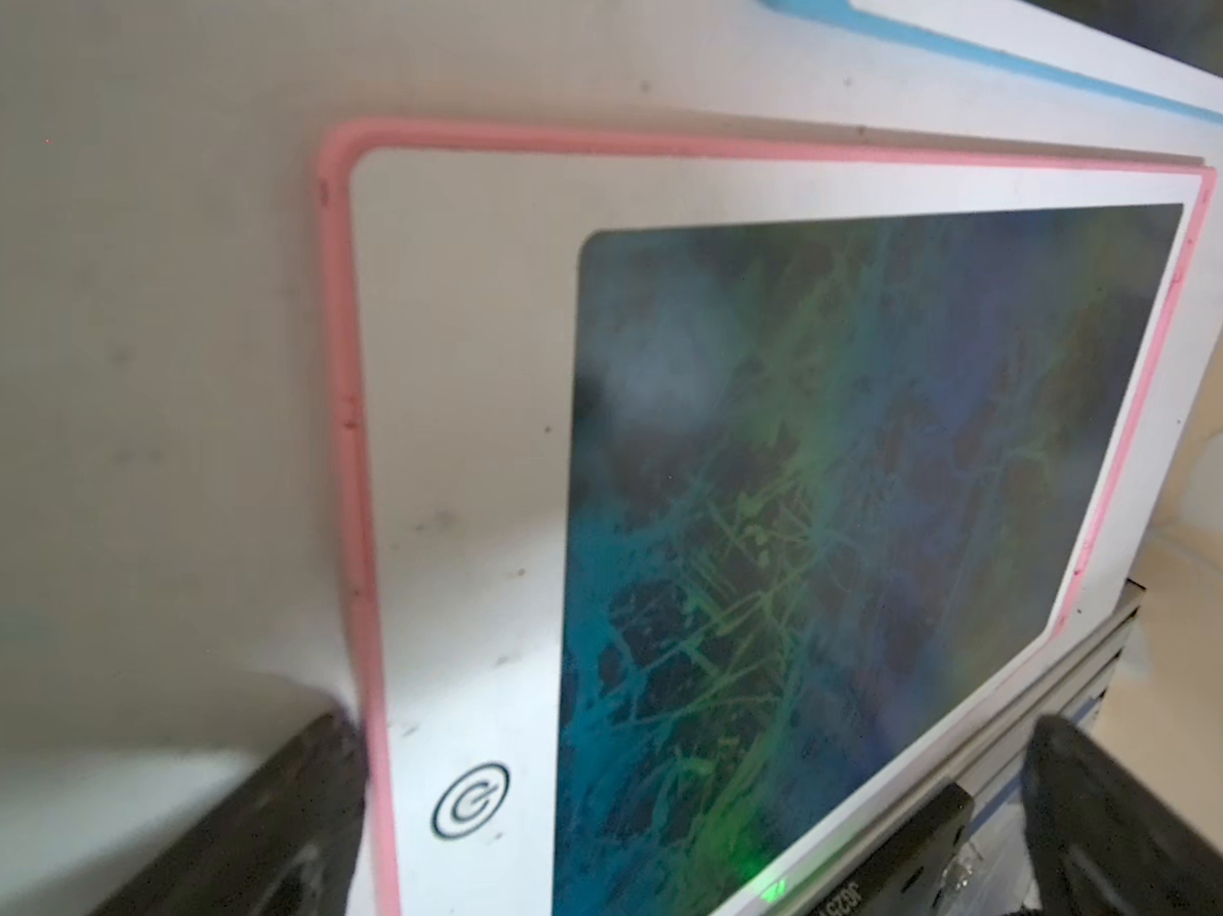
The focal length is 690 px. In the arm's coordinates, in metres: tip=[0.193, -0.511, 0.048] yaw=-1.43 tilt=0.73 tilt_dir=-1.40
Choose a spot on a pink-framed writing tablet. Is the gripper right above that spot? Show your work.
Pink-framed writing tablet: pixel (830, 496)
Where the gripper would land: (584, 635)
Offset right in the picture: about 0.060 m
Offset up in the picture: about 0.000 m
Picture right, in the arm's axes = (cos(yaw), sin(yaw)) = (cos(-1.43), sin(-1.43)) = (0.140, -0.990)
Picture up, in the arm's axes = (-sin(yaw), cos(yaw)) = (0.990, 0.140)
Move = offset right * picture right + offset up * picture up = 0.060 * (0.140, -0.990) + 0.000 * (0.990, 0.140) = (0.008, -0.059) m
Target = tip + move = (0.193, -0.511) + (0.008, -0.059) = (0.201, -0.570) m
Distance to move = sqrt(0.008^2 + (-0.059)^2) = 0.060 m
Lined up (within 0.02 m)? 0.060 >= 0.02, so no
